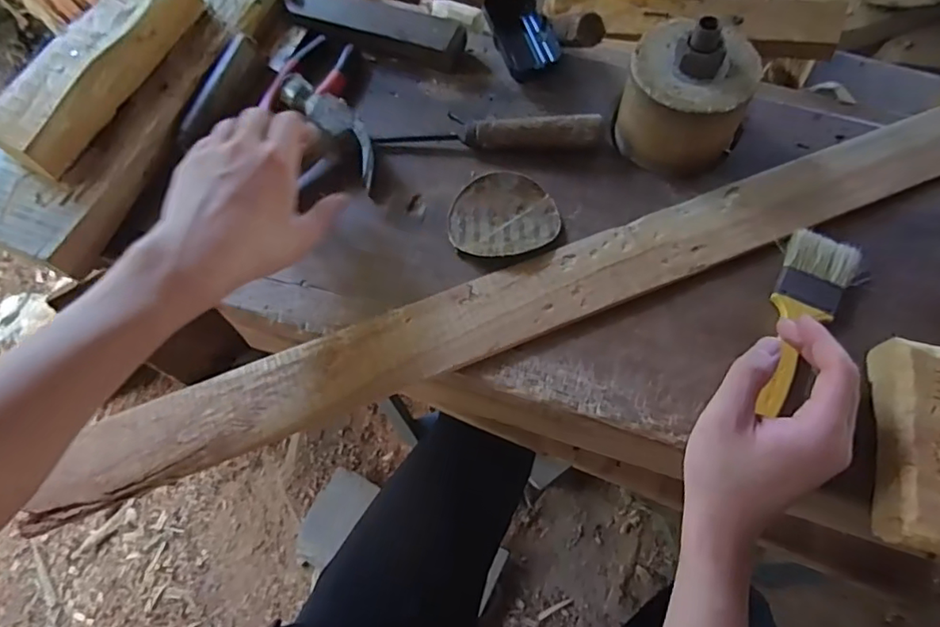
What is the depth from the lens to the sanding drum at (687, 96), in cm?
45.3
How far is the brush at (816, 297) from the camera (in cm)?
41.2
